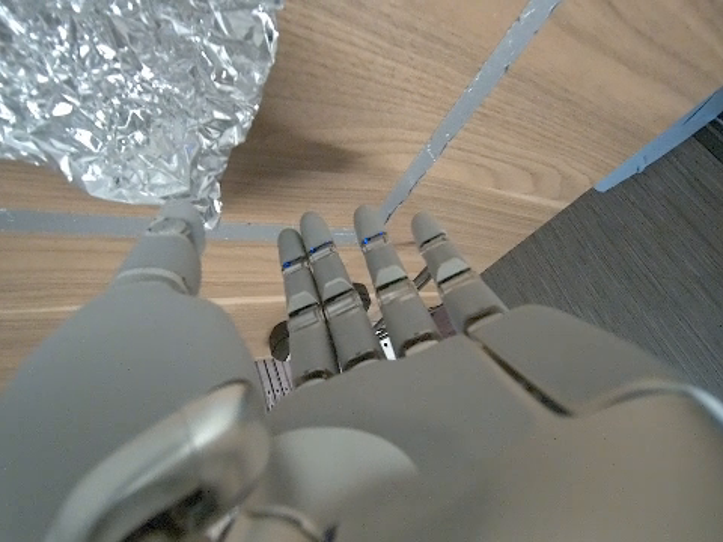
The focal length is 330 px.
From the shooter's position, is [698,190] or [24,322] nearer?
[24,322]

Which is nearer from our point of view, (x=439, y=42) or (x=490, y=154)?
(x=439, y=42)

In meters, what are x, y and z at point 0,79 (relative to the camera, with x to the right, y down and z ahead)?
(-0.137, -0.067, 0.114)

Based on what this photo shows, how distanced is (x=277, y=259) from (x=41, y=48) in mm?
192

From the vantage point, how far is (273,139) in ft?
0.618

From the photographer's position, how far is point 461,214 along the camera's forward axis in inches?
13.03

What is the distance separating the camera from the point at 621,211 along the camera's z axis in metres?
1.396

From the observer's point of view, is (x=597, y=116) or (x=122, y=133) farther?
(x=597, y=116)

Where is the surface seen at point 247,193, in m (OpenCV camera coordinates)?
(-0.076, -0.047, 0.214)

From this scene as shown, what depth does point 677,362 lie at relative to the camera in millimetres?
1238

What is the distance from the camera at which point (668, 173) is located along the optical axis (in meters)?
1.310

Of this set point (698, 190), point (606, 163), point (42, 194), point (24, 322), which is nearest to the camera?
point (42, 194)

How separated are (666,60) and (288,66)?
0.262 m

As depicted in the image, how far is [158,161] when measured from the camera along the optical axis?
0.144 m

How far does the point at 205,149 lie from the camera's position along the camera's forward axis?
0.147 metres

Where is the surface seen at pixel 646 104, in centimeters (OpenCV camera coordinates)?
(21.7, -11.8, 29.0)

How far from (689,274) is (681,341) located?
0.664ft

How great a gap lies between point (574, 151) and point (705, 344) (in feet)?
4.260

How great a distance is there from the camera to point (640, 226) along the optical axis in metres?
1.346

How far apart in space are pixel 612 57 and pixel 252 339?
15.71 inches

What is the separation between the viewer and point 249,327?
0.378 metres

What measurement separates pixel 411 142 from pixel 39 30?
19.1cm

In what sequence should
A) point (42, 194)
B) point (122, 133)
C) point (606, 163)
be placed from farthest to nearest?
point (606, 163) > point (42, 194) > point (122, 133)
